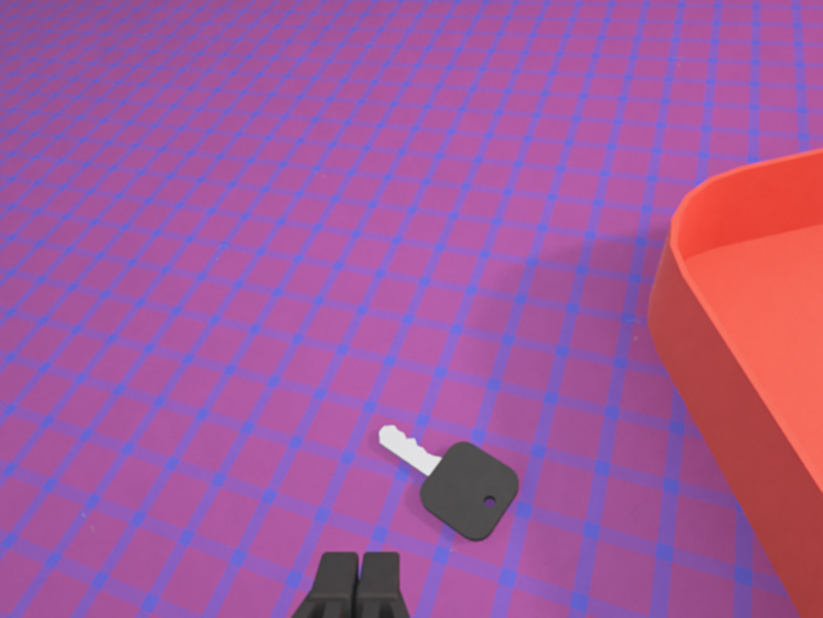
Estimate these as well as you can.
(1) Tell me the along-axis distance from the gripper's tips to the key at (458, 483).
(A) 0.142 metres
(B) 0.077 metres
Solution: (B) 0.077 metres
(2) how about the point at (736, 100), up or down from the gripper's centerline in the gripper cam?
(A) up
(B) down
Solution: (A) up
(3) how much up/down does the arm need to go, in the gripper frame, to face the point at (281, 383) straight on
Solution: Up 0.017 metres.
